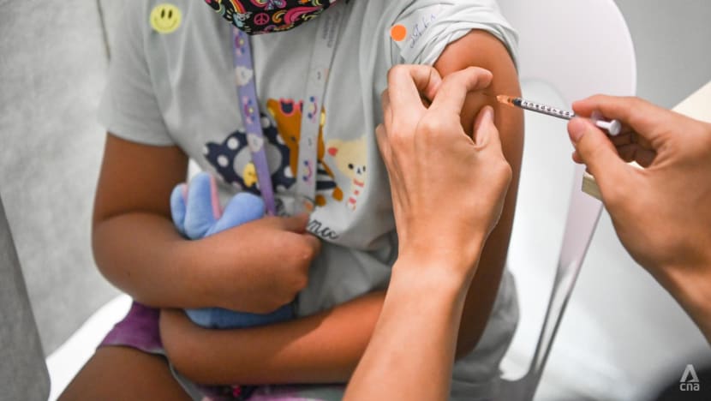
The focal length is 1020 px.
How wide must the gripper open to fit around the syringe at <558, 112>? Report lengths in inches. Roughly 0.2 inches.
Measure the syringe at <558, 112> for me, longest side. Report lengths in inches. Roughly 3.6 inches.
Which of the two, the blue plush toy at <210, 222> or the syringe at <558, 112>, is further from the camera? The blue plush toy.
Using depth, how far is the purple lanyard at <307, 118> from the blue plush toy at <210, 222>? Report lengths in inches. Roughly 5.4 inches.
